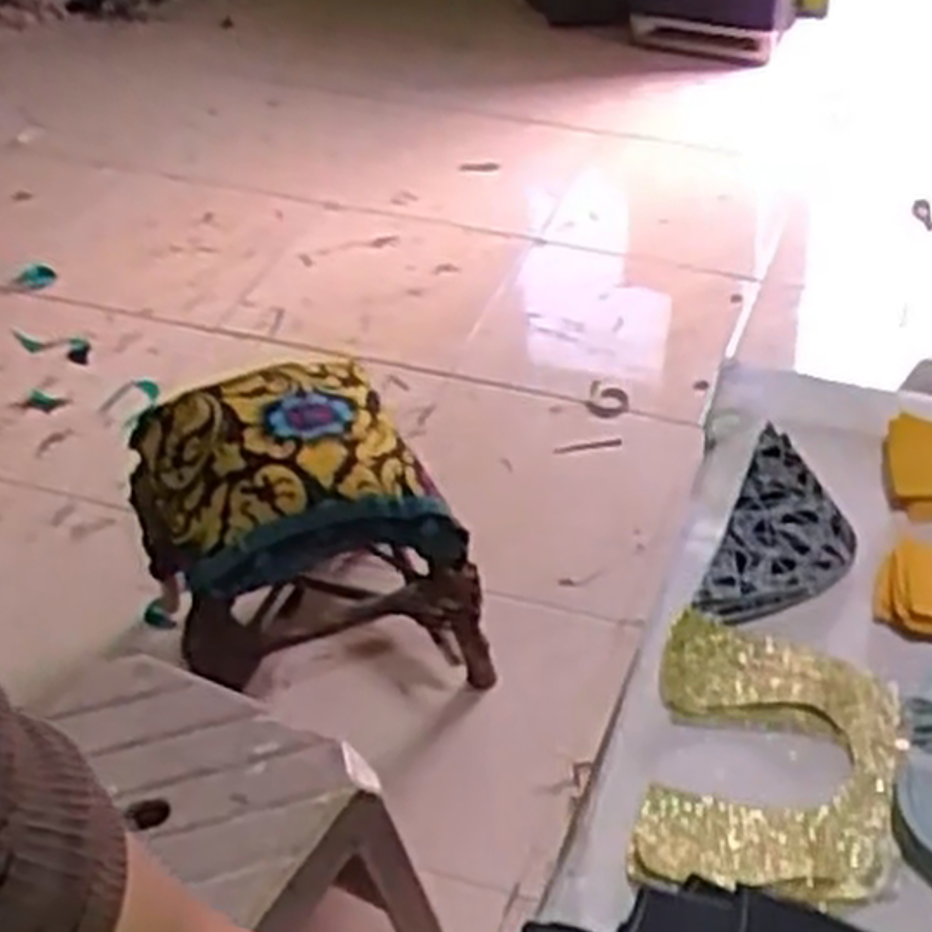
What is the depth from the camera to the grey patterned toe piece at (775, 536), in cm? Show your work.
Edges: (787, 434), (715, 616)
Actual span across the line of sight: about 11.3 cm
Span in the image = sqrt((787 - 715)^2 + (616 - 434)^2) = 196 px
Focal length: about 1360 px
Distance = focal length * actual span / span in the image = 1360 * 11.3 / 196 = 78.4 cm
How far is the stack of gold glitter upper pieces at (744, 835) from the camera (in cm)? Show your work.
Edges: (695, 608), (647, 883)
Actual span across the line of sight: about 13.9 cm
Span in the image = sqrt((695 - 647)^2 + (883 - 608)^2) = 279 px
Distance = focal length * actual span / span in the image = 1360 * 13.9 / 279 = 67.8 cm
